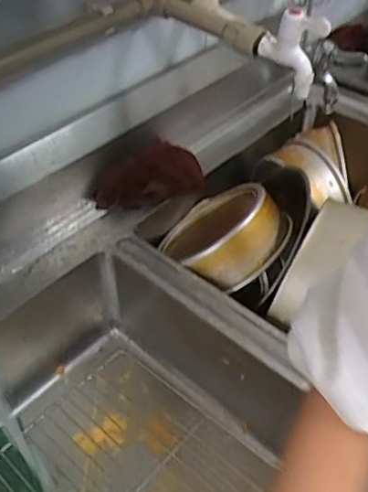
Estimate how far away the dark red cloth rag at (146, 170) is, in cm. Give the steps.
Endpoints: (89, 196), (196, 158)
Physical size ≈ 18.0 cm
Size in pixels = √((196 - 89)² + (196 - 158)²) = 114 px
Focal length ≈ 520 px
Depth = focal length · physical size / size in pixels = 520 · 18.0 / 114 = 82.1 cm
